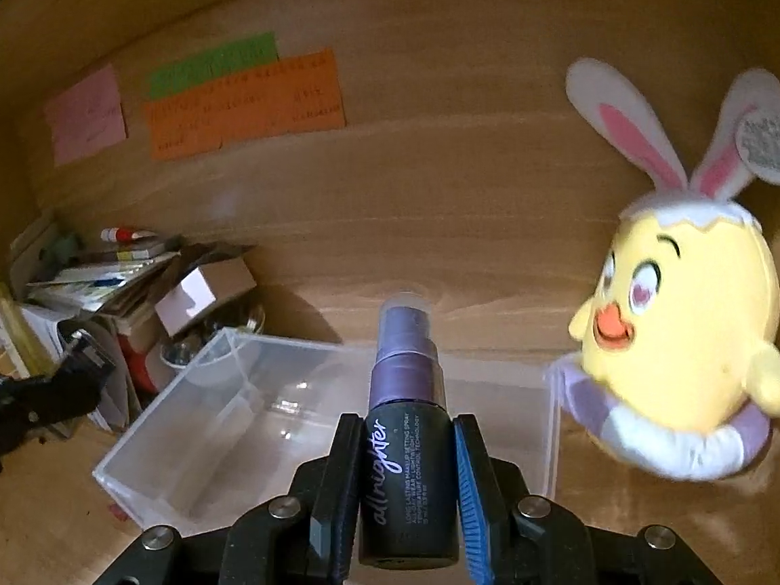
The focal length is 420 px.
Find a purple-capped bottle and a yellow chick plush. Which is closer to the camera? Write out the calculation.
Purple-capped bottle: at (408, 479), depth ≈ 9.7 cm
Yellow chick plush: at (675, 381), depth ≈ 18.7 cm
Compare the depths: 9.7 < 18.7
Closer: purple-capped bottle
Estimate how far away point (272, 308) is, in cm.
40.9
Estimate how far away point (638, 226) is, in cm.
21.5
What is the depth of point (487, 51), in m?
0.247
